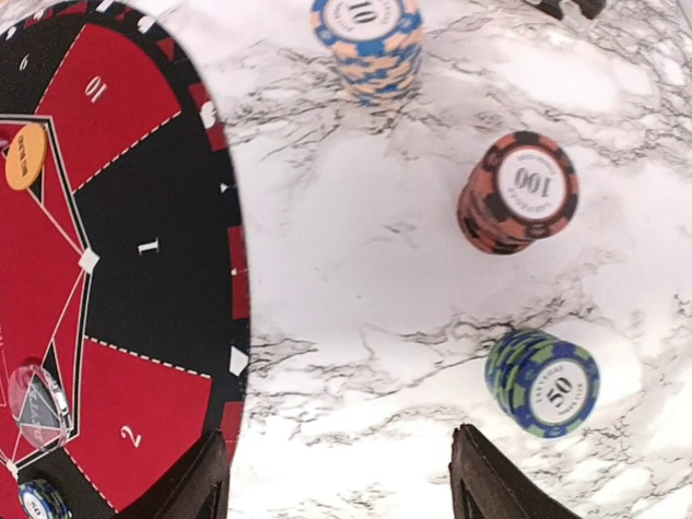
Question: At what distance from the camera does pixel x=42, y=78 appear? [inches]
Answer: About 7.7 inches.

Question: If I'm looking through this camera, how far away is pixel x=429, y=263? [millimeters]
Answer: 171 millimeters, roughly.

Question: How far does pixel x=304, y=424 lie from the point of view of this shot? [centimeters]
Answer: Depth: 17.2 centimeters.

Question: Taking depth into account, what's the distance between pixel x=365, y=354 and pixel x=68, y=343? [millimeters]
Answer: Just about 179 millimeters.

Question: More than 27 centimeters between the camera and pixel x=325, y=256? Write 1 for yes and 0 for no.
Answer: 0

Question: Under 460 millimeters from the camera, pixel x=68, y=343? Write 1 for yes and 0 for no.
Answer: 1

